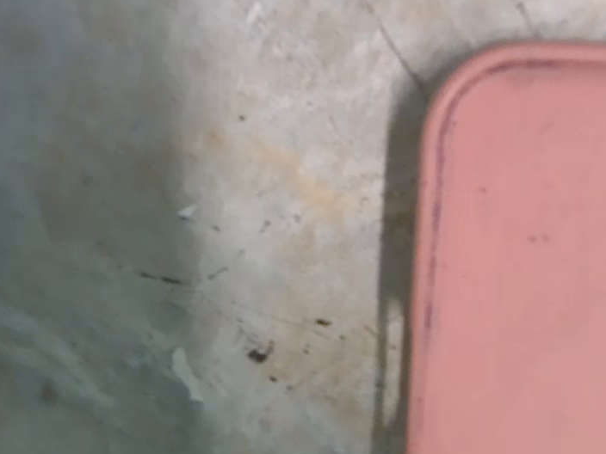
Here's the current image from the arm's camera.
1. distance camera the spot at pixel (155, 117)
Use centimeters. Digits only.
10.3
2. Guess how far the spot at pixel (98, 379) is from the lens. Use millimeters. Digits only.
123
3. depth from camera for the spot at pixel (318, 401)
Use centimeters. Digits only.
11.1
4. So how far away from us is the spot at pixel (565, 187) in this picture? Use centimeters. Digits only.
8.7
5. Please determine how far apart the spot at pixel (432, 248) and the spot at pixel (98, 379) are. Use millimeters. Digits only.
74
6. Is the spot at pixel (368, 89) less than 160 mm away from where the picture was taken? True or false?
True
